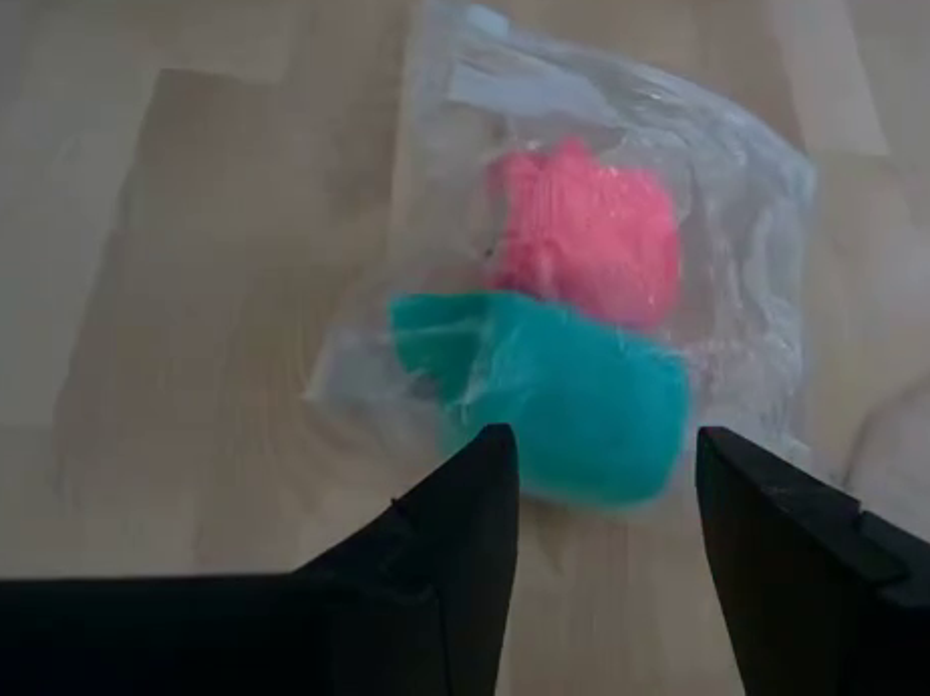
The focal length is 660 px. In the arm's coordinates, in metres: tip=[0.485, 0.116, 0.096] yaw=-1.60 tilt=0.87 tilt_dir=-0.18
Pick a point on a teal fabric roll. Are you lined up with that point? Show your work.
Teal fabric roll: at (576, 405)
Going straight down, the gripper lands at: (521, 552)
Gap right in the picture ≈ 0.004 m
Gap up in the picture ≈ 0.025 m
Picture right, in the arm's axes = (cos(yaw), sin(yaw)) = (cos(-1.60), sin(-1.60)) = (-0.029, -1.000)
Picture up, in the arm's axes = (-sin(yaw), cos(yaw)) = (1.000, -0.029)
Move = gap right * picture right + gap up * picture up = 0.004 * (-0.029, -1.000) + 0.025 * (1.000, -0.029) = (0.025, -0.005) m
Goal = tip + move = (0.485, 0.116) + (0.025, -0.005) = (0.510, 0.111) m
Distance to move = sqrt(0.025^2 + (-0.005)^2) = 0.025 m
Lined up (within 0.02 m)? 0.025 >= 0.02, so no
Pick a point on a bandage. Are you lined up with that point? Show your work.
Bandage: at (586, 230)
Going straight down, the gripper lands at: (521, 552)
Gap right in the picture ≈ 0.009 m
Gap up in the picture ≈ 0.078 m
Picture right, in the arm's axes = (cos(yaw), sin(yaw)) = (cos(-1.60), sin(-1.60)) = (-0.029, -1.000)
Picture up, in the arm's axes = (-sin(yaw), cos(yaw)) = (1.000, -0.029)
Move = gap right * picture right + gap up * picture up = 0.009 * (-0.029, -1.000) + 0.078 * (1.000, -0.029) = (0.078, -0.011) m
Goal = tip + move = (0.485, 0.116) + (0.078, -0.011) = (0.563, 0.105) m
Distance to move = sqrt(0.078^2 + (-0.011)^2) = 0.079 m
Lined up (within 0.02 m)? 0.079 >= 0.02, so no
